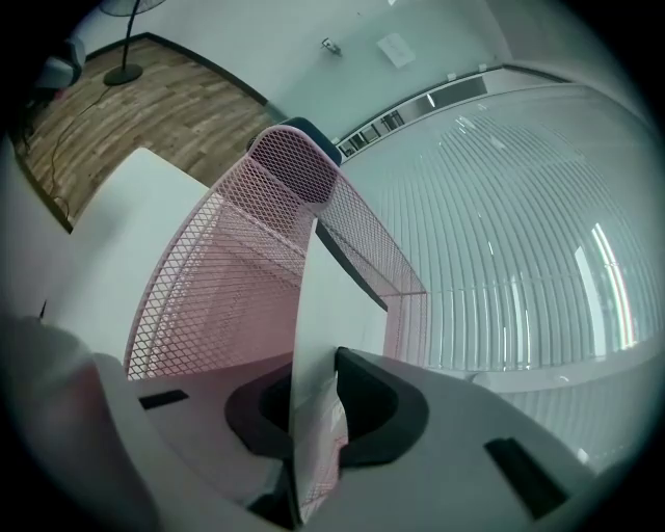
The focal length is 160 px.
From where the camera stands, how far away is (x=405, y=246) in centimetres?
38.9

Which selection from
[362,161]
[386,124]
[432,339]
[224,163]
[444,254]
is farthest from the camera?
[386,124]

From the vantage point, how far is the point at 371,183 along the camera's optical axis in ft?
2.06

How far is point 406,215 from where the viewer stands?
43.1cm

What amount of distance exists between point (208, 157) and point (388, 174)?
4.248 feet

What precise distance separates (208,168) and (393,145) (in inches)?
49.31

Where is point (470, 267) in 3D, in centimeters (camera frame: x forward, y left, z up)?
(26.1, -28.6, -0.2)

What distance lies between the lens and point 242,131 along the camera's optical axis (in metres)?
1.09

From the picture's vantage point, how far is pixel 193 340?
0.533 feet

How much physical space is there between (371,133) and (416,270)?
1.93m

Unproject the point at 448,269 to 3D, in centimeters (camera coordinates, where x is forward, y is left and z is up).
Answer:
(29.2, -25.2, -0.7)

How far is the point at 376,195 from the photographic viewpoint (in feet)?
1.86

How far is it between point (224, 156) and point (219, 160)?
68 mm

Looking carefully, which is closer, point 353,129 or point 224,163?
point 224,163

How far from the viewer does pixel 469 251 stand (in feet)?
0.90

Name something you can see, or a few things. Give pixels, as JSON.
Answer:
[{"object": "notebook", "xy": [311, 311]}]

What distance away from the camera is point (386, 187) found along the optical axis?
553 millimetres

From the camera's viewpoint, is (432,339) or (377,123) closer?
(432,339)
